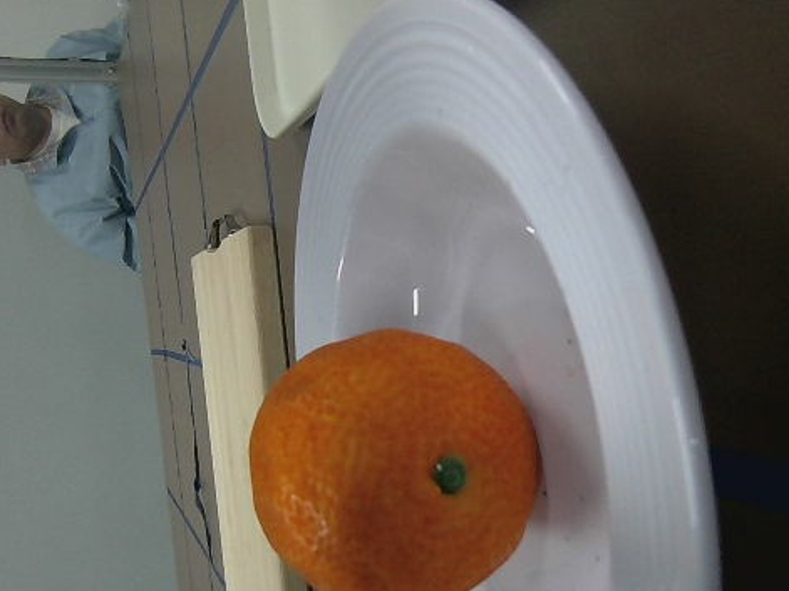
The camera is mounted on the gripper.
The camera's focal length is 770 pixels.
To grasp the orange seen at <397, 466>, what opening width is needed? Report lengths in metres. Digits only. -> 0.069
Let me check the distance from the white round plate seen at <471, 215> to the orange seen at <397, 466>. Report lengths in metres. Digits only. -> 0.072
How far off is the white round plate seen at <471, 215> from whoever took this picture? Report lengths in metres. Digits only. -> 0.203
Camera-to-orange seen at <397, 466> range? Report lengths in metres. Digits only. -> 0.166
